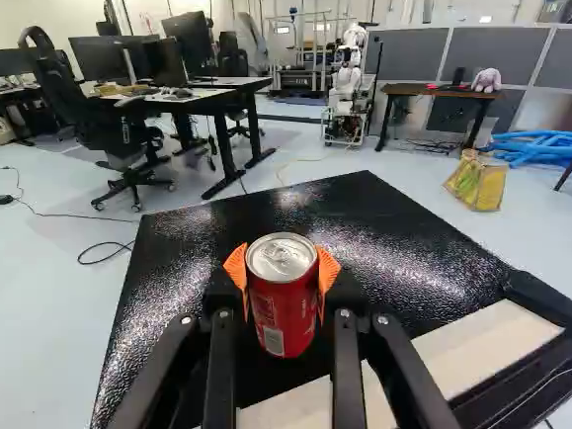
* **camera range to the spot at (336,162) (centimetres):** 258
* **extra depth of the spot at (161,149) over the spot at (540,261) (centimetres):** 173
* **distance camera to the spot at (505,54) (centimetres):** 237
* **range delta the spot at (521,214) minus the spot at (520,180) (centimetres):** -44
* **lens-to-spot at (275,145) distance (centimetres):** 308
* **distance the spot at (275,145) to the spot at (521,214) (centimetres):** 248
